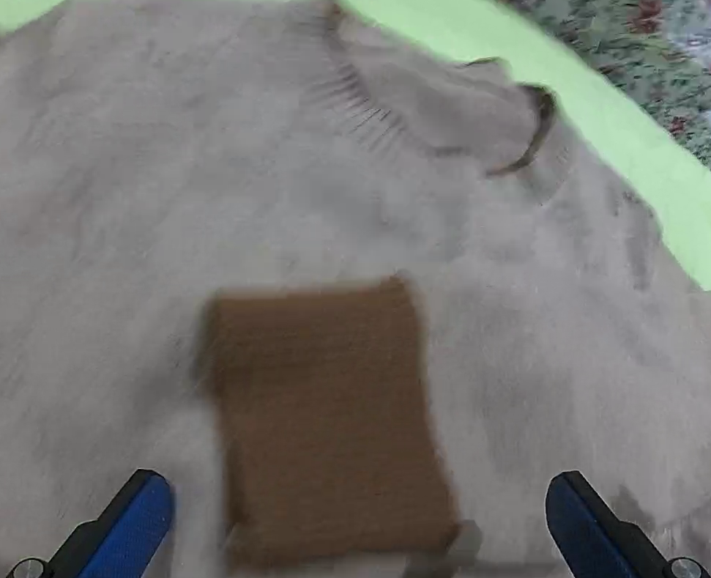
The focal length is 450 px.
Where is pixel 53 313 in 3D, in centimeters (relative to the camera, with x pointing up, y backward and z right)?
(-0.4, -9.7, -7.7)

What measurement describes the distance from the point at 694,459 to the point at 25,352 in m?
0.293

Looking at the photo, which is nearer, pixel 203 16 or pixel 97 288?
pixel 97 288

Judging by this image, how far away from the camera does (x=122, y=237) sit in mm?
110

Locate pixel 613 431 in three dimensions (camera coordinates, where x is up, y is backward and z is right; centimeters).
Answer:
(-5.7, -15.9, 10.8)

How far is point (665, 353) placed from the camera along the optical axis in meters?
0.205

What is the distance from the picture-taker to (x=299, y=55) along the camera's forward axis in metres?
0.164

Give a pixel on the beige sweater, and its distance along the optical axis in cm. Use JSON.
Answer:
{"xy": [91, 261], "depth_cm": 10.5}

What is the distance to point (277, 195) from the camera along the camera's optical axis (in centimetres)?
12.6

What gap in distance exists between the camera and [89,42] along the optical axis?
12.5 cm

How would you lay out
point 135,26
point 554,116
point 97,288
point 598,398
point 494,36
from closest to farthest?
1. point 97,288
2. point 135,26
3. point 598,398
4. point 554,116
5. point 494,36

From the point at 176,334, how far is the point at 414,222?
0.081 metres

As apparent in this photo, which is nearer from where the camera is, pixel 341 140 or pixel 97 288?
pixel 97 288

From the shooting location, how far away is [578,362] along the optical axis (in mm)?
165

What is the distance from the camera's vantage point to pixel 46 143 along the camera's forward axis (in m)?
0.105

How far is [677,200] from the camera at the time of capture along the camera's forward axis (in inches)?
12.05

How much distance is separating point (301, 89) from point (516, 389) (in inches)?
5.15

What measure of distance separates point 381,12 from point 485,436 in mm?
207
